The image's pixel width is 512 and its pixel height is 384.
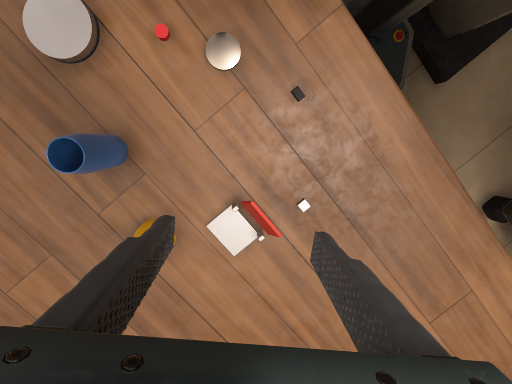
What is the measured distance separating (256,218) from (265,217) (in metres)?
0.04

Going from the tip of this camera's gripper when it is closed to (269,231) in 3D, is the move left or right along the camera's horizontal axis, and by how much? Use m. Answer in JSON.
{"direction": "right", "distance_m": 0.036}

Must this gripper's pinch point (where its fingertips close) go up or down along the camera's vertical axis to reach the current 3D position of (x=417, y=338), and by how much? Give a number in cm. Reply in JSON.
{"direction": "down", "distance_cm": 1.7}

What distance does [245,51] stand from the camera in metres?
0.58

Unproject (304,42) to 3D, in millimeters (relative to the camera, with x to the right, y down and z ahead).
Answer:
(101, -312, 587)

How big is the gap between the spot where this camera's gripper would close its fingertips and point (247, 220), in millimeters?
436

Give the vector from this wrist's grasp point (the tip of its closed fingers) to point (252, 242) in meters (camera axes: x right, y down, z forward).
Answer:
(0.000, 0.084, 0.453)

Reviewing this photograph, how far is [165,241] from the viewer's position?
17.6 centimetres

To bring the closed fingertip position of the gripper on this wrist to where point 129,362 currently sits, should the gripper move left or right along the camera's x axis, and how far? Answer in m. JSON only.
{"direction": "left", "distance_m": 0.019}

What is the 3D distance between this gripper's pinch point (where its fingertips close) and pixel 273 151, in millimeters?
439

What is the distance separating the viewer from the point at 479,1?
1.12 m

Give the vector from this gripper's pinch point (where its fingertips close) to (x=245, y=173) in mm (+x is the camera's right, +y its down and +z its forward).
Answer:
(-15, -76, 422)

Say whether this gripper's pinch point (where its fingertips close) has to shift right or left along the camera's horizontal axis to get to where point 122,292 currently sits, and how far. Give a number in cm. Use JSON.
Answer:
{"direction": "left", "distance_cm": 4.3}

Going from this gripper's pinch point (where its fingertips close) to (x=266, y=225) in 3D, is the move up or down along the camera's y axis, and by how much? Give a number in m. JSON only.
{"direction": "down", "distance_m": 0.032}

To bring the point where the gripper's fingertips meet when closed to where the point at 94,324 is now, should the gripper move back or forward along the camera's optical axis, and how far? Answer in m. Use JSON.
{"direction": "back", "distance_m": 0.116}

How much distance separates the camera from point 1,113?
56.4 cm

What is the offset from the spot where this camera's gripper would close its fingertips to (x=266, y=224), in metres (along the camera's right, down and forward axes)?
(0.029, 0.029, 0.347)

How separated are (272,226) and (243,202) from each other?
7.9 centimetres

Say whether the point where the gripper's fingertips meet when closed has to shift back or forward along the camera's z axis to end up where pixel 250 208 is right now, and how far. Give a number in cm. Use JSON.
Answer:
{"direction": "forward", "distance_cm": 35.1}

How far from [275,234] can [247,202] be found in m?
0.08
